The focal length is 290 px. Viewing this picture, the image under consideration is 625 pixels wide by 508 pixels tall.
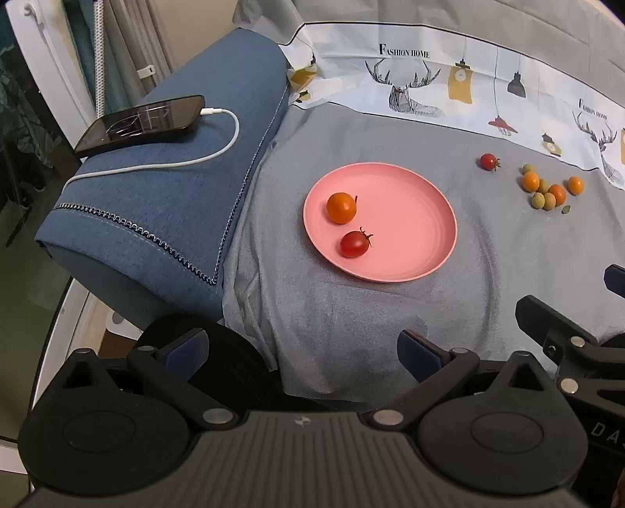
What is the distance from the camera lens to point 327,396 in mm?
280

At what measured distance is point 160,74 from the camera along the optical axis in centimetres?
74.3

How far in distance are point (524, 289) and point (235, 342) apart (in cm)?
36.5

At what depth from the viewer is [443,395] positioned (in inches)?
2.63

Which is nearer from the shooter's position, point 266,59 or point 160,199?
point 160,199

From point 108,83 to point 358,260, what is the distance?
79.8cm

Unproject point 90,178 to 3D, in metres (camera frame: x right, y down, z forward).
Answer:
(-0.218, -0.084, 0.228)

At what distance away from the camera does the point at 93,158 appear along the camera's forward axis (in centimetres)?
24.9

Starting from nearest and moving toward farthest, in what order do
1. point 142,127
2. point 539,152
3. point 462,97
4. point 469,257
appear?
point 142,127, point 469,257, point 539,152, point 462,97

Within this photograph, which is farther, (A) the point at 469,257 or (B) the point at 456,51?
(B) the point at 456,51

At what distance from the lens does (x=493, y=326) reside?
0.28 m

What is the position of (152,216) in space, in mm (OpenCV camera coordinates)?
(-134, -40, 229)

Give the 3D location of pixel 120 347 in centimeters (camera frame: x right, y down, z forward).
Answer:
(-59.3, 27.6, 77.1)

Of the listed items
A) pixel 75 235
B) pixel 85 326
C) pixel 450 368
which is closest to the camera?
pixel 450 368

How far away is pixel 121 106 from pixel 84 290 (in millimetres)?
659

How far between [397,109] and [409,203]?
287 millimetres

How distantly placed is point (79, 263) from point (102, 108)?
0.57m

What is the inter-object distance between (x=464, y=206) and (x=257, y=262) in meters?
0.31

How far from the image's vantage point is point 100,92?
0.48 metres

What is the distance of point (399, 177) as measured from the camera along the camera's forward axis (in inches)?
15.79

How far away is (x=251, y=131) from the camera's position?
39.4cm

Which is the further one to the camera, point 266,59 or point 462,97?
point 462,97

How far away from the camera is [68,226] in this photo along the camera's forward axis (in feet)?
0.65
